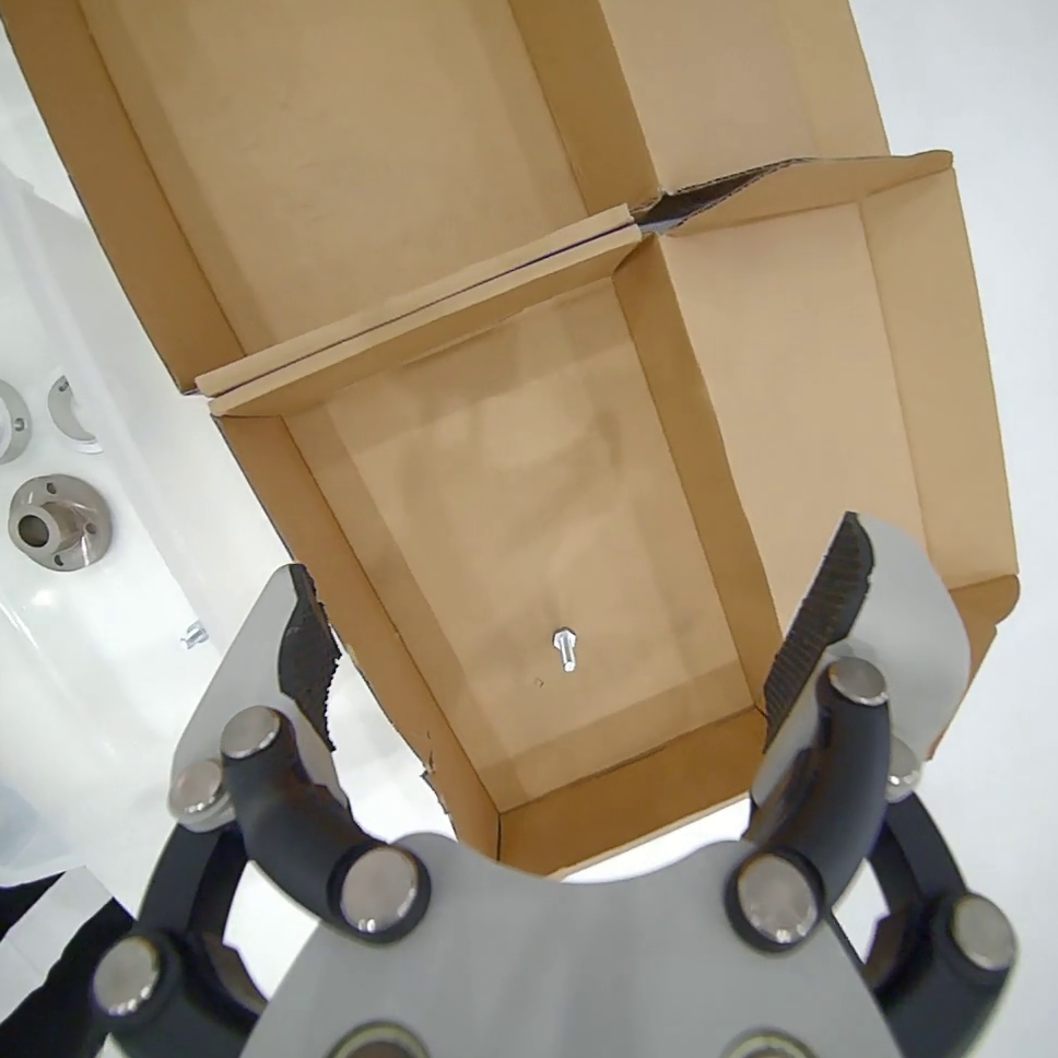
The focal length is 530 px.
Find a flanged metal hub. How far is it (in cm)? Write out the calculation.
Position in the image: (51, 517)
Edges: (60, 473), (60, 571)
Size in the image = 571 - 473 = 98 px
Actual size ≈ 5.5 cm
Depth = focal length · actual size / size in the image = 530 · 5.5 / 98 = 29.7 cm
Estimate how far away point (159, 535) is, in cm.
21.0
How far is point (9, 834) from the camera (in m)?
0.338
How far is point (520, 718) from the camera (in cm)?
36.0
